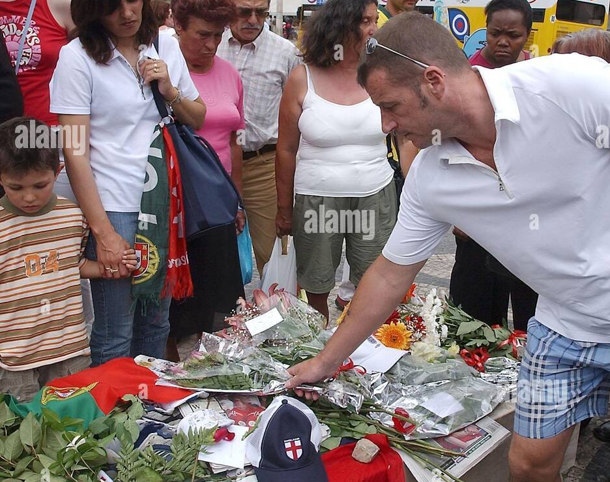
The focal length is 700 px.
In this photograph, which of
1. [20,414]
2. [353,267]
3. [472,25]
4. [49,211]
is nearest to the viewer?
[20,414]

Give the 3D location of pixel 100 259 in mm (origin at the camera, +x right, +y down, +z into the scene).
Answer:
(-814, 76, 2826)

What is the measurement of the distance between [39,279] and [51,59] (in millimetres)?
1054

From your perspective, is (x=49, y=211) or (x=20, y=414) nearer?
(x=20, y=414)

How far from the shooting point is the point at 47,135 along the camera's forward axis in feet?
8.99

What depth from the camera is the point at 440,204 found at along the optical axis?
211cm

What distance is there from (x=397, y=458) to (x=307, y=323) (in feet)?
2.75

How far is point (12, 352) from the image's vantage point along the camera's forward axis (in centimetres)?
267

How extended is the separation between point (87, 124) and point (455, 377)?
70.2 inches

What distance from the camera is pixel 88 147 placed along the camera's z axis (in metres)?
2.83

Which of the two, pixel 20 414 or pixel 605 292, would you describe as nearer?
pixel 605 292

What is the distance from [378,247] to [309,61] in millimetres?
1051

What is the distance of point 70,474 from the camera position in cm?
206

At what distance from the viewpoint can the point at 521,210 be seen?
1973mm

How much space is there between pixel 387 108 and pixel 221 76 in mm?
1972

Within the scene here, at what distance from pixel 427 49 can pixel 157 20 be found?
1.57 m

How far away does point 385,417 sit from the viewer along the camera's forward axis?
2.54 meters

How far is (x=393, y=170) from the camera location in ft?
13.2

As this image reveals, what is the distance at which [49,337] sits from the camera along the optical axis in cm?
276

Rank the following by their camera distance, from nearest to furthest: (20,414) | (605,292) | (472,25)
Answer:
(605,292) → (20,414) → (472,25)

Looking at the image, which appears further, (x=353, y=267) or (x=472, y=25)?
(x=472, y=25)

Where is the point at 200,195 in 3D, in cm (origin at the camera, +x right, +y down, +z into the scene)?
(-47, -20, 316)

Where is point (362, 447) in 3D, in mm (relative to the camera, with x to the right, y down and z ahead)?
(192, 695, 2333)
